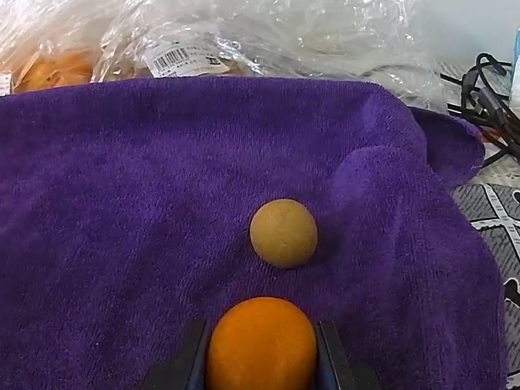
Operator: Suppose the robot wants the purple towel at <97, 212> dead centre in its view. Should it rotate the camera left or right?
Robot: Left
Operator: Moving straight from the camera at a steady speed, which of the big round orange at <262, 346> or the tan round fruit at <284, 232> would be reached later?
Robot: The tan round fruit
Operator: Which side of the photo, top or bottom, should a crop start from so that the tan round fruit at <284, 232> disappears before the big round orange at <262, 346>?
Robot: Top
Operator: If I push the purple towel at <97, 212> from its left side, will it move toward the centre or away from the centre of the photo?
Robot: Toward the centre
